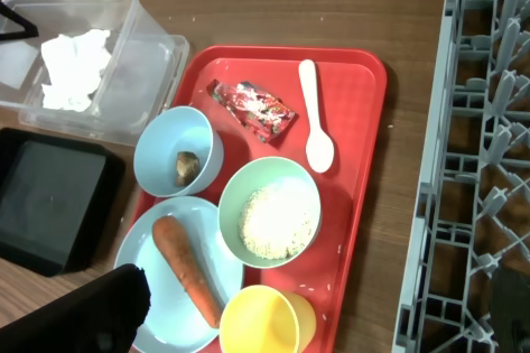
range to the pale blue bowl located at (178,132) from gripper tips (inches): 16.9
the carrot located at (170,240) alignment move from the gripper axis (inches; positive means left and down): (6.7, 7.9)
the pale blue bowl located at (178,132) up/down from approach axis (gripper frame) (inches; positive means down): 4.2
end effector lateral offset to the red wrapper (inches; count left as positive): 3.0
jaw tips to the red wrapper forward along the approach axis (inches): 15.0
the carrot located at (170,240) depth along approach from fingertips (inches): 10.6
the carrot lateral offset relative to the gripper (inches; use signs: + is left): 6.7
